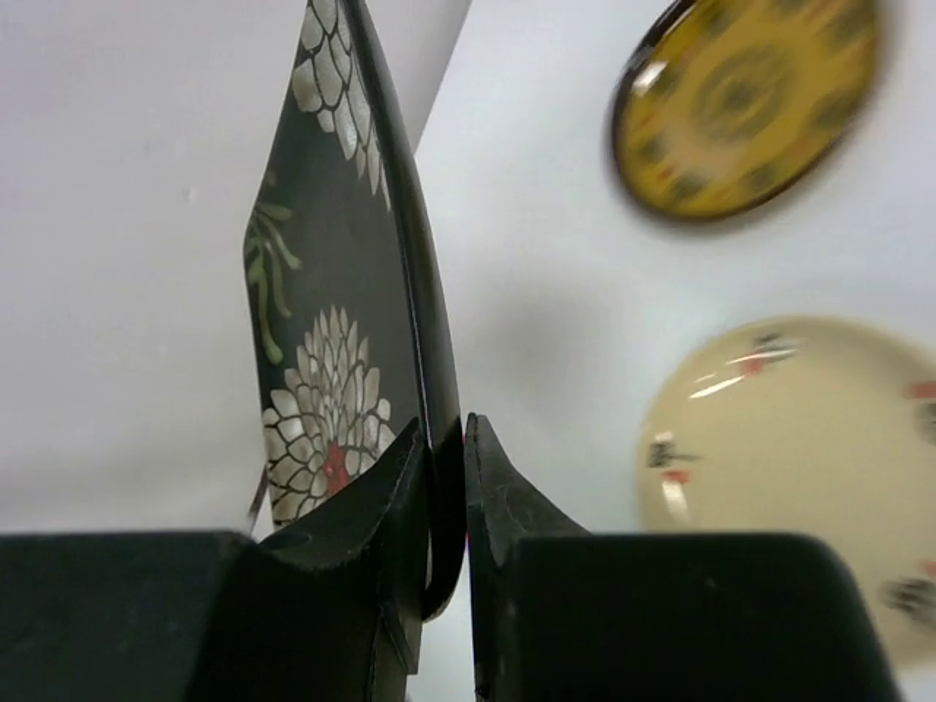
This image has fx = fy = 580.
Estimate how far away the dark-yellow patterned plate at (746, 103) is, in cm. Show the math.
True size ≈ 13.4 cm
Edges: (614, 111), (856, 111)
Size in pixels = 856 - 614 = 242 px
Distance = focal length × true size / size in pixels = 580 × 13.4 / 242 = 32.1 cm
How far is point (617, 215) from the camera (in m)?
0.362
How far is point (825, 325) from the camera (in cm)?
25.3
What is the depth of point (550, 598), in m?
0.031
